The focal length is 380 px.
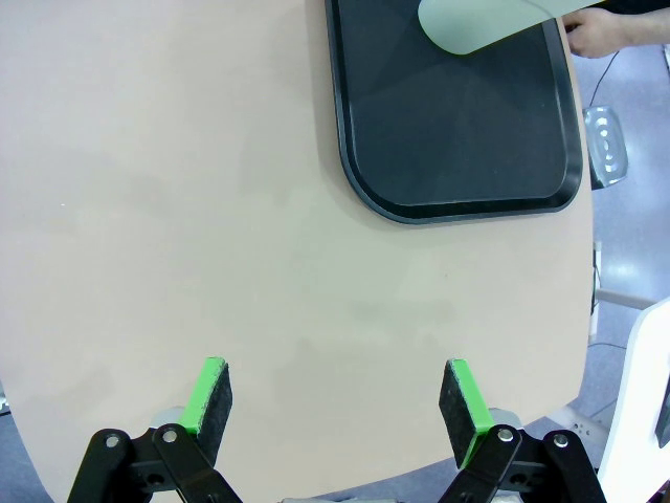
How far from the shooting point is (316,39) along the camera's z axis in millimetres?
266

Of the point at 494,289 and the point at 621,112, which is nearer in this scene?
the point at 494,289

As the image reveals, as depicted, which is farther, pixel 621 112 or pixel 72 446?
pixel 621 112

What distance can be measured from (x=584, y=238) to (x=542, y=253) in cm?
7.4

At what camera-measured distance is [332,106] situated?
10.85 inches

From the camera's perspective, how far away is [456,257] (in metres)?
0.318

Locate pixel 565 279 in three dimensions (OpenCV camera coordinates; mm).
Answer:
(249, 21, 359)

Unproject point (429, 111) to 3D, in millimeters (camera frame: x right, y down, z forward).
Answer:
(78, -124, 293)

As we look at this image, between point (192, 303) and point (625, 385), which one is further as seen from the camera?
point (625, 385)

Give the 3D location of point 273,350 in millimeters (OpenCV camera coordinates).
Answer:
(-48, 70, 284)

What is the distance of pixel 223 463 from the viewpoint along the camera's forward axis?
28.4 centimetres

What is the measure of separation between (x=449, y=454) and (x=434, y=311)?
16.2 centimetres

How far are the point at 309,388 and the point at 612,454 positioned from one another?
578 millimetres

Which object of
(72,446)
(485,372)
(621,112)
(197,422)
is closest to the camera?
(197,422)

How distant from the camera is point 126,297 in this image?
25.0 centimetres

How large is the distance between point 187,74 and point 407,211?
20.0cm

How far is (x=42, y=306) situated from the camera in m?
0.230

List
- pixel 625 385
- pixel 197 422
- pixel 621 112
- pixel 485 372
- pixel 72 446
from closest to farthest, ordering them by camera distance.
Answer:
1. pixel 197 422
2. pixel 72 446
3. pixel 485 372
4. pixel 625 385
5. pixel 621 112

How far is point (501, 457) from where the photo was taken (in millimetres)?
77

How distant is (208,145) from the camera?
0.255 m

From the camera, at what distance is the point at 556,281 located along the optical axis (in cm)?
35.5

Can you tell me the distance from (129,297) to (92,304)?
3.2cm

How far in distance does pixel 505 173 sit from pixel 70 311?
1.267 ft
